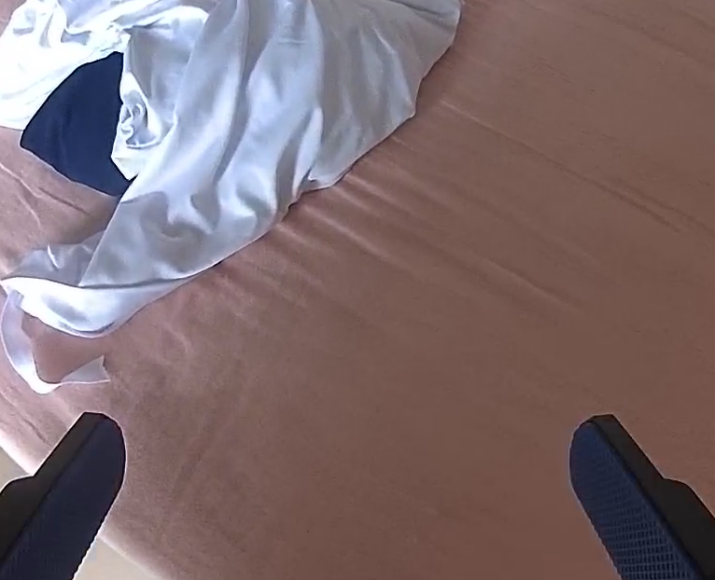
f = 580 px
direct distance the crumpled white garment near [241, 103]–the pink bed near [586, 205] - 9.6 in
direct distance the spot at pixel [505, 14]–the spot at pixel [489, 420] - 15.0 in
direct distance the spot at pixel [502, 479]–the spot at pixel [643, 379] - 4.3 in
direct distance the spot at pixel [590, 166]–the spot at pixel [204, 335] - 11.6 in
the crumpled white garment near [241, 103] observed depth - 13.4 in
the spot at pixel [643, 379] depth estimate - 12.7 in
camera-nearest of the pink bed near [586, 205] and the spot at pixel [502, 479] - The spot at pixel [502, 479]
